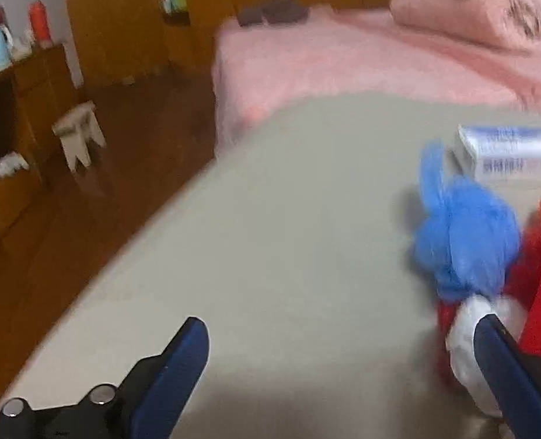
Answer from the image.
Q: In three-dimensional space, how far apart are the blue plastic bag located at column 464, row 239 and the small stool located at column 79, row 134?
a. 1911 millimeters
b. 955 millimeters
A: a.
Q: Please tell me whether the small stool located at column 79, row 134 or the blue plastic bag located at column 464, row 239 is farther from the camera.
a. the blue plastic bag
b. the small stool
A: b.
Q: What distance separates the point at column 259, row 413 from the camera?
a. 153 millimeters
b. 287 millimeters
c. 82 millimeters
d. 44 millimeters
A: a.
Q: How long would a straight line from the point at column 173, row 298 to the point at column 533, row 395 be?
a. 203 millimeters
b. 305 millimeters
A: a.
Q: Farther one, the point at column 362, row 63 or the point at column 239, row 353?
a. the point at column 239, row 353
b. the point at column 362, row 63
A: b.
